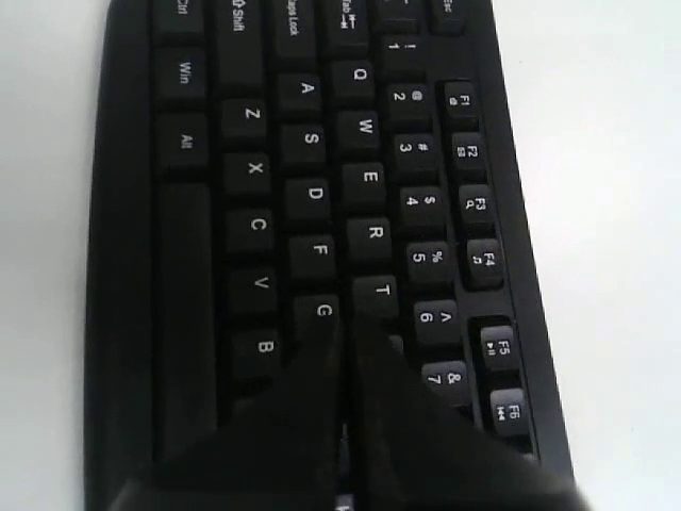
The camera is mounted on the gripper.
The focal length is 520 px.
The keyboard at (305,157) is positioned to the gripper's left.
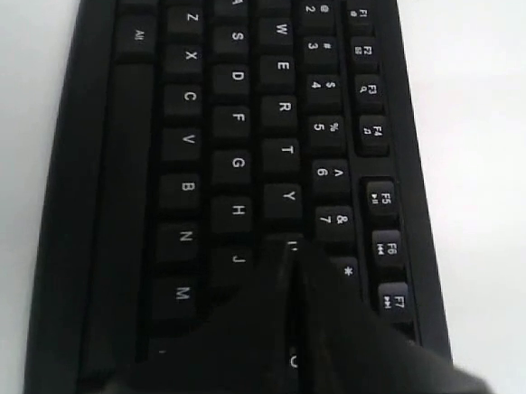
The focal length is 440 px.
The keyboard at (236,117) is positioned to the gripper's left.
